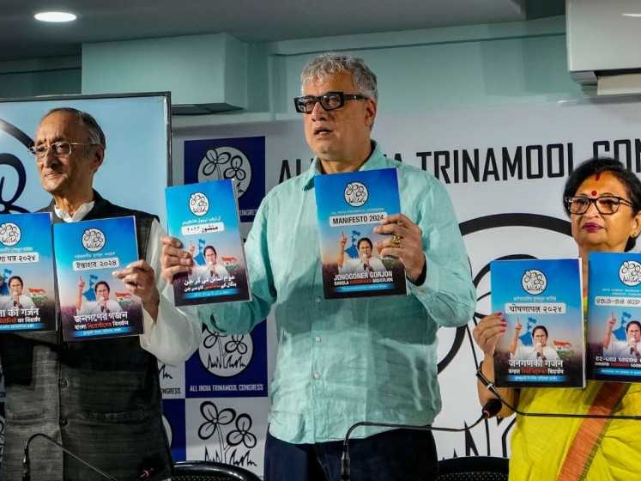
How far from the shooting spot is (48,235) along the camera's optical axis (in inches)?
103

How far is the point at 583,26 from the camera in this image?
404cm

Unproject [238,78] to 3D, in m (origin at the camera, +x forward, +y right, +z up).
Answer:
(4.68, -0.36, 0.71)

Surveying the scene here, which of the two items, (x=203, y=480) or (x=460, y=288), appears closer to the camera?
(x=460, y=288)

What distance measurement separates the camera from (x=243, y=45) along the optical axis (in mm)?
4759

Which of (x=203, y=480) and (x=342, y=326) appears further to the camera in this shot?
(x=203, y=480)

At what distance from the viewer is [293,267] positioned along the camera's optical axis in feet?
8.19

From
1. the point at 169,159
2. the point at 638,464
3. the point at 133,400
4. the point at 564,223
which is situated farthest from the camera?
the point at 564,223

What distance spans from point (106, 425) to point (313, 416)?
594mm

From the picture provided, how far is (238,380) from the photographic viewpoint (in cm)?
469

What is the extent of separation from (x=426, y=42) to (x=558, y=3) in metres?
0.58

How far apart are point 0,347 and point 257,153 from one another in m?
2.16

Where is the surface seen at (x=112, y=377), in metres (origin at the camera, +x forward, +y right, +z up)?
(2.68, -0.52, -0.34)

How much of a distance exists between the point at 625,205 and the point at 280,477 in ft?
3.22

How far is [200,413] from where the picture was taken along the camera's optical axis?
15.5 feet

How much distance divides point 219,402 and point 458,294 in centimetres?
256

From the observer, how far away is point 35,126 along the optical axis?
12.4 ft

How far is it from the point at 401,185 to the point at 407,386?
47cm

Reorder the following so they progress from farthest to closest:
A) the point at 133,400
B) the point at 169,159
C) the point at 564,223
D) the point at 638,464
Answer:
the point at 564,223
the point at 169,159
the point at 133,400
the point at 638,464

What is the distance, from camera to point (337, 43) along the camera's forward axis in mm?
4714

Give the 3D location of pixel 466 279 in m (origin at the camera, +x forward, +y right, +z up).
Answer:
(2.38, 0.32, -0.09)

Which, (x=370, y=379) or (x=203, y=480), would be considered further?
(x=203, y=480)

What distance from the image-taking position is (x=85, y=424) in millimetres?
2668
